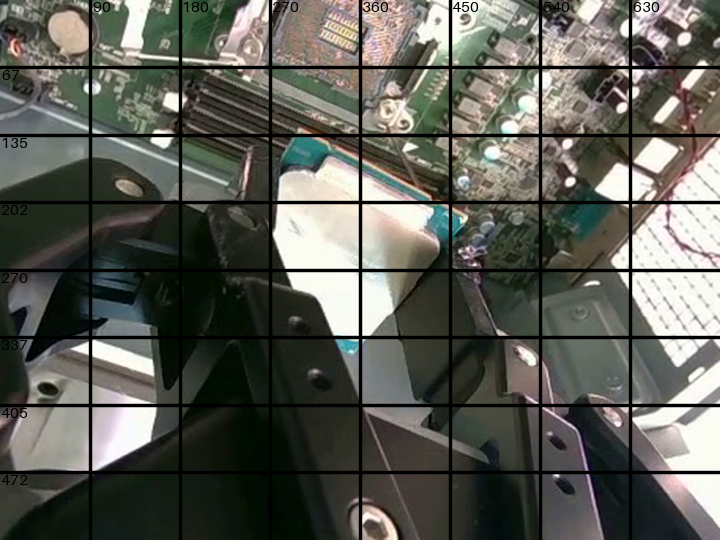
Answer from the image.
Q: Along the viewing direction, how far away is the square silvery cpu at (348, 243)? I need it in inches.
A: 5.6
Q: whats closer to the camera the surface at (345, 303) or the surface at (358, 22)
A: surface at (345, 303)
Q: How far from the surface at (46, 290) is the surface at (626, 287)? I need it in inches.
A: 10.9
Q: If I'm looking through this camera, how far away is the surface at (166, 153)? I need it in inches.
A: 12.3
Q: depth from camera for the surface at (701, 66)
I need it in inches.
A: 11.3
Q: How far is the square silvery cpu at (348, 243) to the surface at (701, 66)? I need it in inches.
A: 8.9
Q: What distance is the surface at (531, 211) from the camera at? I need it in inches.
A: 13.6
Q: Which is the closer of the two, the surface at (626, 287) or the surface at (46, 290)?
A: surface at (46, 290)
